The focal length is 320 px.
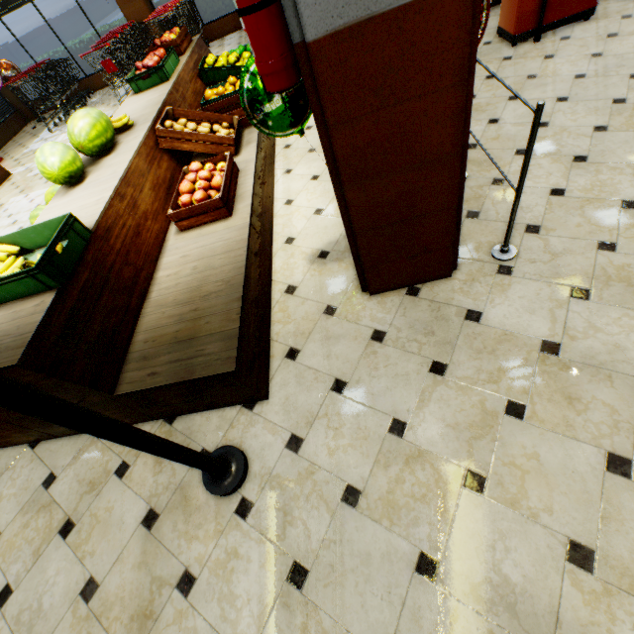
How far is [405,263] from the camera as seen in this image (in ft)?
7.03

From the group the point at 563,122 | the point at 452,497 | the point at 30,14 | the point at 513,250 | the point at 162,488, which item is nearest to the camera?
the point at 452,497

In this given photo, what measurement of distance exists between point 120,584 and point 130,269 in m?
1.97

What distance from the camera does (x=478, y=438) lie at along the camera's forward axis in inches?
65.8

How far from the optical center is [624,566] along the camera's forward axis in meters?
1.28

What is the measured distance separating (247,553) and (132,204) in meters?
2.65

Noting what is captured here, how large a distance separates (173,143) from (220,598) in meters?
3.68

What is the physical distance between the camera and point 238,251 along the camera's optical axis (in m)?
2.40

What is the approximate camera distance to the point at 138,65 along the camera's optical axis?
4.12 metres

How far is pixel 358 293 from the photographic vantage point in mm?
2445

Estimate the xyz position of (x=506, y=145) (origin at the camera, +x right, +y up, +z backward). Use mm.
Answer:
(1752, 1587, -2928)

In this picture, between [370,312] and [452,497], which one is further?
[370,312]

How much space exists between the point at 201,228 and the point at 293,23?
1.83 metres

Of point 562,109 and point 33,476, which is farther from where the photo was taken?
point 562,109

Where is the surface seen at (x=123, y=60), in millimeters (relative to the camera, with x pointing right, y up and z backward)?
(-4494, 5942, -7355)

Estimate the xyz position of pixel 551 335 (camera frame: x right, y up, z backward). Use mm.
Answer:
(1376, -108, -1861)

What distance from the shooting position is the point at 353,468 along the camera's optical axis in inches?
69.4

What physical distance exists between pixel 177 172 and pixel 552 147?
139 inches

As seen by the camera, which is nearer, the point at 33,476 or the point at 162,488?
the point at 162,488

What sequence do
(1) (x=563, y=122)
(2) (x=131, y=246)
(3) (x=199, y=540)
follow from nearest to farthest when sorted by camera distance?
(3) (x=199, y=540) < (2) (x=131, y=246) < (1) (x=563, y=122)

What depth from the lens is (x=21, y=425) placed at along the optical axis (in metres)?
2.23

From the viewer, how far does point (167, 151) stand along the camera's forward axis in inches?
130

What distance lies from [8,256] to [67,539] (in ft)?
6.06
